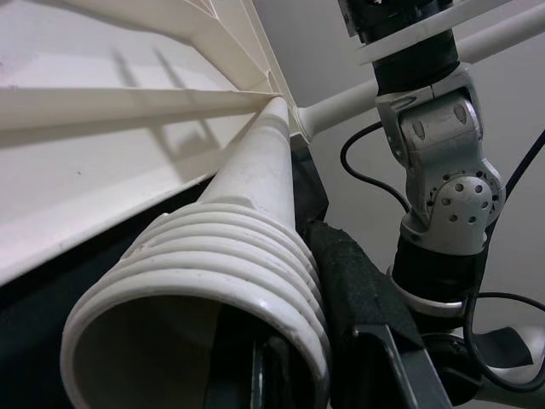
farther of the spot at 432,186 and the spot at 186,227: The spot at 432,186
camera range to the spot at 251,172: 0.109 metres
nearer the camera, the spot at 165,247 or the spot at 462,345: The spot at 165,247
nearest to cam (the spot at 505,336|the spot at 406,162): The spot at 406,162
